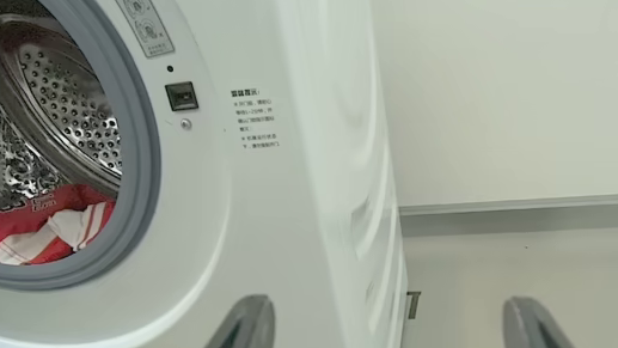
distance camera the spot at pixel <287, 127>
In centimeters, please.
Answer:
About 47.5 centimeters.
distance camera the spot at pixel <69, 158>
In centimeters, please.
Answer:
About 80.7 centimeters.
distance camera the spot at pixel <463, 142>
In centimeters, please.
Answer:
About 110.0 centimeters.
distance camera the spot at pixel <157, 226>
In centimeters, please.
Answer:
About 55.0 centimeters.
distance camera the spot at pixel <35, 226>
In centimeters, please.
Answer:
About 66.6 centimeters.
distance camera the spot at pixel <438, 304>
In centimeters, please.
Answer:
About 99.3 centimeters.
